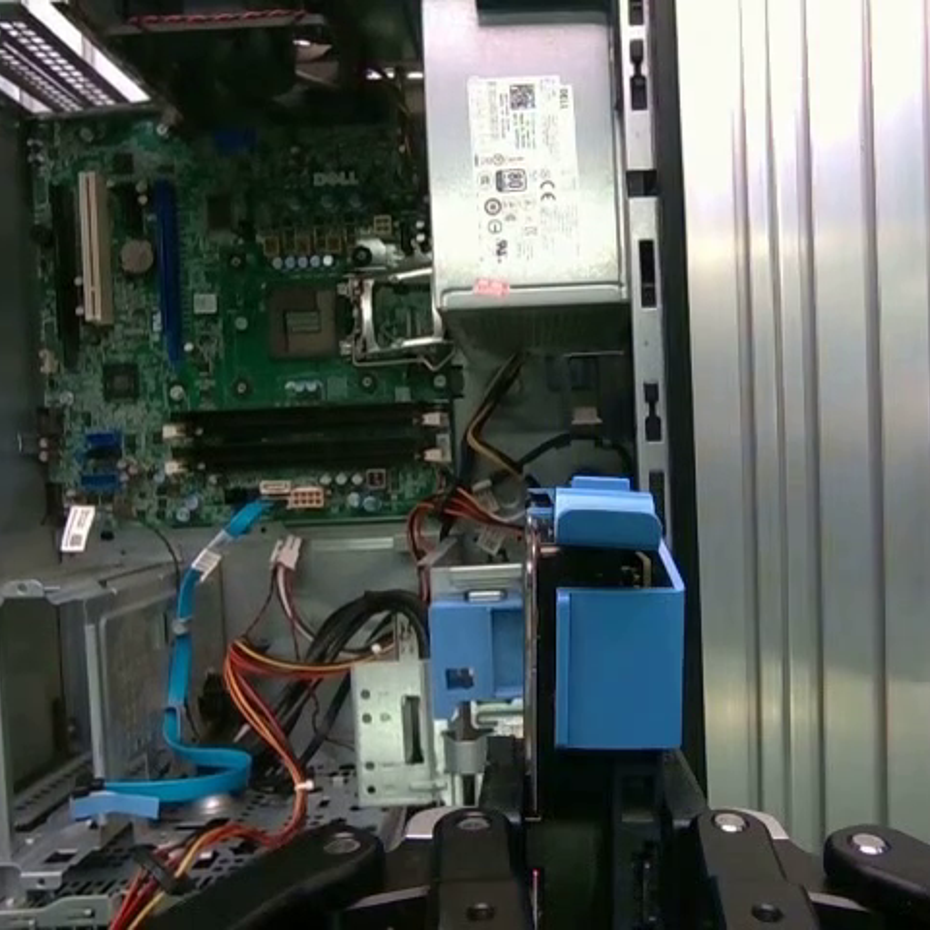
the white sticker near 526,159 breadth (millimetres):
41
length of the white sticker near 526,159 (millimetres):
82
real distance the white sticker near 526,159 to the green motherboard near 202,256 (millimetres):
239
